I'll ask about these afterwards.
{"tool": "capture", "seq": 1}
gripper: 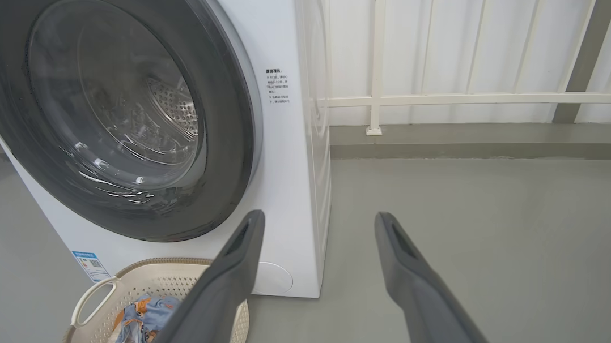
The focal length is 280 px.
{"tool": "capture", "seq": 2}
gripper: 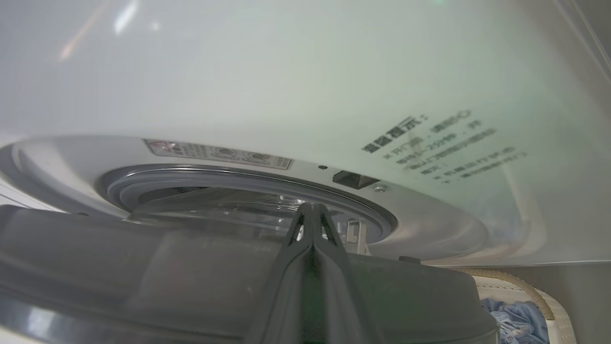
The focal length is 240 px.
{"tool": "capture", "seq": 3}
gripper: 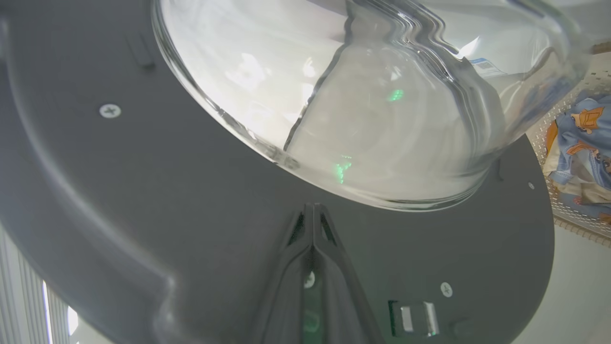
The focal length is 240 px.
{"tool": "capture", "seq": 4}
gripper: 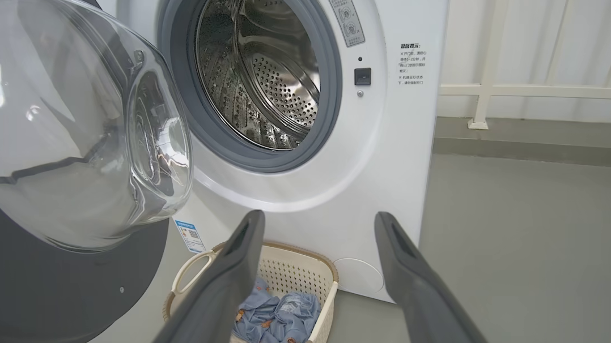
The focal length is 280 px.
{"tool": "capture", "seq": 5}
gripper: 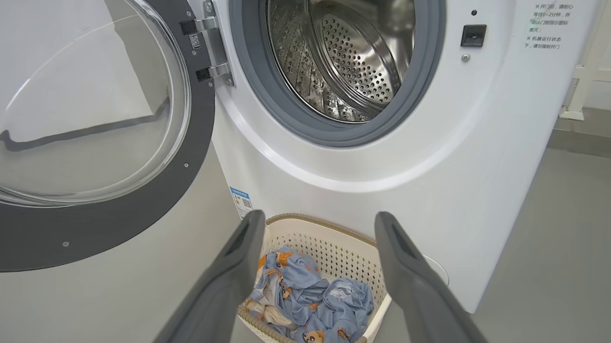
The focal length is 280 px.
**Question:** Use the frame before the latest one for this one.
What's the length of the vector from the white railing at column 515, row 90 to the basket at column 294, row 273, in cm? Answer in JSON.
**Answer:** {"value_cm": 101.7}

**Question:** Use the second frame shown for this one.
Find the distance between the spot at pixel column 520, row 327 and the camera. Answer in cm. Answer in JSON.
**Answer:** {"value_cm": 34.5}

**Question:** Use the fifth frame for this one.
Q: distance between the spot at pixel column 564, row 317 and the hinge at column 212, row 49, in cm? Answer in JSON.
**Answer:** {"value_cm": 74.3}

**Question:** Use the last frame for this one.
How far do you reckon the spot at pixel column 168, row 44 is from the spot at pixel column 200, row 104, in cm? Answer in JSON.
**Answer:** {"value_cm": 10.1}

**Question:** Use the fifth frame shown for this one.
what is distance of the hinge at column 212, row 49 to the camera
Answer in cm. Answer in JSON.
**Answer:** {"value_cm": 46.5}

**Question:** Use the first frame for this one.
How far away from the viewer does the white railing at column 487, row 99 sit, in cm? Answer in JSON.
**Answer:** {"value_cm": 113.0}

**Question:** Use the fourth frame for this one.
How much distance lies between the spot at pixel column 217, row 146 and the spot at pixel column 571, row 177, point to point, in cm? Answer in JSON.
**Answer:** {"value_cm": 105.2}

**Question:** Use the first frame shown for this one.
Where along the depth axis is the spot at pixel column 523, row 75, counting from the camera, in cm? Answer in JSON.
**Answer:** {"value_cm": 109.4}

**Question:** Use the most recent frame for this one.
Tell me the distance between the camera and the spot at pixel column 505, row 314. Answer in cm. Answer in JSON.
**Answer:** {"value_cm": 47.5}

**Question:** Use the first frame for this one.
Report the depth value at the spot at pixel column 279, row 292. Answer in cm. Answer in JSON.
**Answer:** {"value_cm": 59.7}

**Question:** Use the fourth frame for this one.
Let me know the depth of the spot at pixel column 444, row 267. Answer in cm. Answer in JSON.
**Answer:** {"value_cm": 62.2}

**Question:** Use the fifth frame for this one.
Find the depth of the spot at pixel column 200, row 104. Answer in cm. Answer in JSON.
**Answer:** {"value_cm": 48.3}

